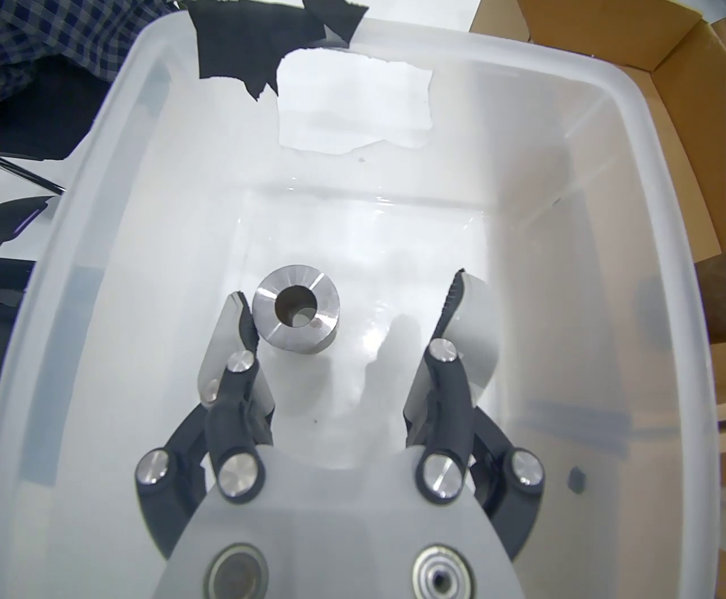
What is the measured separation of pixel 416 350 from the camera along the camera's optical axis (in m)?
0.165

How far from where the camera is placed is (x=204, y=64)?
0.366 ft

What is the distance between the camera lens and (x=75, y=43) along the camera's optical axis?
0.255m

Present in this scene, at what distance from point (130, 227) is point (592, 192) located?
0.627 feet

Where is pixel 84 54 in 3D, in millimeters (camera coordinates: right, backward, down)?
(-301, -275, -267)

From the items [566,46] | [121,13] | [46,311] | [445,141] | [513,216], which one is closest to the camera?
[46,311]

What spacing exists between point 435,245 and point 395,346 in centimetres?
7.3

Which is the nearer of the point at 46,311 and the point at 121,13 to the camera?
the point at 46,311

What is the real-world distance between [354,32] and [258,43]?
0.128 feet

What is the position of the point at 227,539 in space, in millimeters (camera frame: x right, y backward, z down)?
(-23, -48, 47)

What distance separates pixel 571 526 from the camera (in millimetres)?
97

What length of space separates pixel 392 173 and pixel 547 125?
8.2 cm

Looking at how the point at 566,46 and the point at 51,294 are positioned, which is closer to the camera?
the point at 51,294

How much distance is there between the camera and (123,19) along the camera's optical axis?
0.299m

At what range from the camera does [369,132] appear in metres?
0.139

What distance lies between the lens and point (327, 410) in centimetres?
15.5

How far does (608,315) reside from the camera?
0.097 meters

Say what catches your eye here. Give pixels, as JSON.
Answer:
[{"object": "clear bin", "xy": [79, 238]}]
